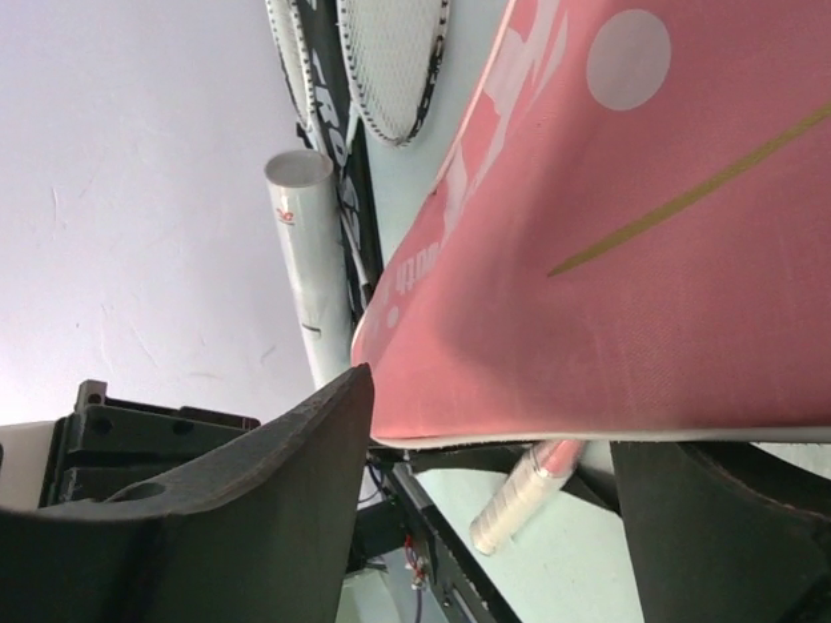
Going by the image alone, is the racket handle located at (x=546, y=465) on the right or the left of the pink cover located at (x=727, y=245)?
Left
Using the racket handle as the baseline, is the pink cover located at (x=727, y=245) closer to the camera or farther from it?
Closer
Where is the pink cover located at (x=727, y=245) vertically in the frame compared to the racket handle, up or down?
Up
